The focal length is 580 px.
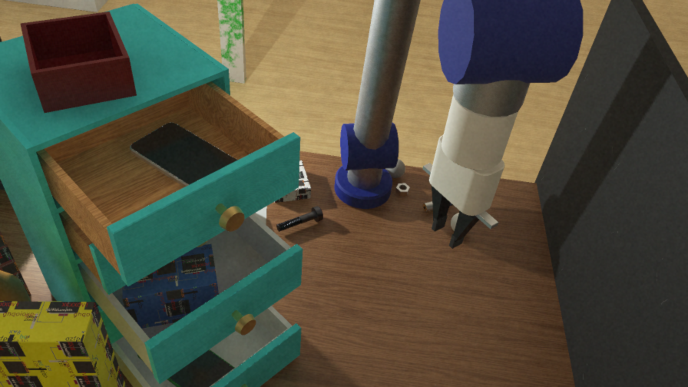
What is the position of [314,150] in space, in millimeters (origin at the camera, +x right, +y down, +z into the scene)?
(-127, -186, 2494)

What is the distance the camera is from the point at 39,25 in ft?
2.187

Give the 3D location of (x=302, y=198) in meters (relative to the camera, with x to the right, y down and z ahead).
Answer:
(-0.085, 0.010, 1.211)

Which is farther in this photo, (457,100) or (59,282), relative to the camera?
(59,282)

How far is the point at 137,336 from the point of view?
676 millimetres

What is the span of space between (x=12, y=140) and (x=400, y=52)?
0.578m

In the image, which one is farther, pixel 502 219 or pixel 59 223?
pixel 502 219

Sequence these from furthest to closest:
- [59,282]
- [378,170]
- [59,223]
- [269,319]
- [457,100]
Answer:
[378,170] > [269,319] > [59,282] > [59,223] > [457,100]

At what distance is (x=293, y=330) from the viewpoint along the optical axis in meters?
0.882

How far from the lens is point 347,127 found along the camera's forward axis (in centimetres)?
112.8

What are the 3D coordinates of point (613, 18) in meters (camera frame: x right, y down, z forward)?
(0.463, -0.300, 0.999)

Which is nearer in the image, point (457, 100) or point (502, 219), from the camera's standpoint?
point (457, 100)

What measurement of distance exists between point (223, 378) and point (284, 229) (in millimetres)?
371

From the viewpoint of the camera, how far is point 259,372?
867 mm

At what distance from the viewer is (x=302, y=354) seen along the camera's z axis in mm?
953

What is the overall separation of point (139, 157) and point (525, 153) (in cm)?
216.8

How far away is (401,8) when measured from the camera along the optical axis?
2.870ft

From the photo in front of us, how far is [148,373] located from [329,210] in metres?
0.470

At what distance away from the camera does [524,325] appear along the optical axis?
1.030 metres

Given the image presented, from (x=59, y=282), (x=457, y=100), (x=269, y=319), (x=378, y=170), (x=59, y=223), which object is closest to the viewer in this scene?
(x=457, y=100)

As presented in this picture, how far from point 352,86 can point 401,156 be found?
0.555 meters

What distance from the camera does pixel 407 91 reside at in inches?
113.24

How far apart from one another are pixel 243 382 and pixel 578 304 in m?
0.566
